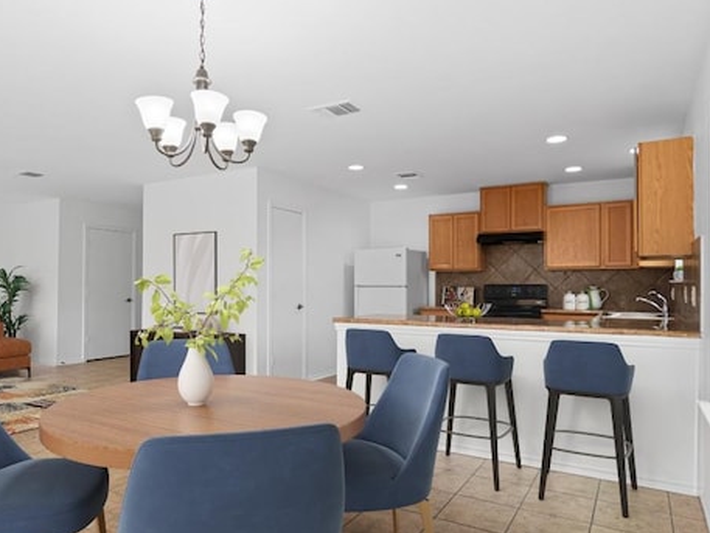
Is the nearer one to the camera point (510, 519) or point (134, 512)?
point (134, 512)

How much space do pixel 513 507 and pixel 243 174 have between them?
13.7ft

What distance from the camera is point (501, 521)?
2659 mm

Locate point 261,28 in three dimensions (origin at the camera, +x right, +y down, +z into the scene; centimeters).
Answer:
(-47, -117, 264)

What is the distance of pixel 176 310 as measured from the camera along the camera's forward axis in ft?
6.36

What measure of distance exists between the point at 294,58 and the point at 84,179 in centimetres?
426

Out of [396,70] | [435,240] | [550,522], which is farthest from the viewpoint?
[435,240]

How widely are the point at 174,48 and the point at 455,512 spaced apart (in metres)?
2.85

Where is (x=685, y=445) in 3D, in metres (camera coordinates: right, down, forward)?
(1.89, 1.03, 3.17)

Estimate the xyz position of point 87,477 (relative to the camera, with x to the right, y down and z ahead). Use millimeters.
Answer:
(-909, 719, 1714)

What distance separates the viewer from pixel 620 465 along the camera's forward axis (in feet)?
9.11

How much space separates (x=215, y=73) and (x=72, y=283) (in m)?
5.53

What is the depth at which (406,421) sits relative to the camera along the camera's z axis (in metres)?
2.13

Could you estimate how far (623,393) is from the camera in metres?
2.87

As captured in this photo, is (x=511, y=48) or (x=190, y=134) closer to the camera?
(x=511, y=48)

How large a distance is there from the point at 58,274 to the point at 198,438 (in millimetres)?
7347

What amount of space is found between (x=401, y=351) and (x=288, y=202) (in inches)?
117

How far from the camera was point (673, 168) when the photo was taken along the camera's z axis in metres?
3.19

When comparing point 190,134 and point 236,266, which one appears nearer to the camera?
point 190,134

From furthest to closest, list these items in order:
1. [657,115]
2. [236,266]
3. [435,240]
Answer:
[435,240], [236,266], [657,115]

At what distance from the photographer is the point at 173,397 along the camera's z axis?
202 cm

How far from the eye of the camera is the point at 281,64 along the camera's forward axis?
3.06 m

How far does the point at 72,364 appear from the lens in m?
7.32
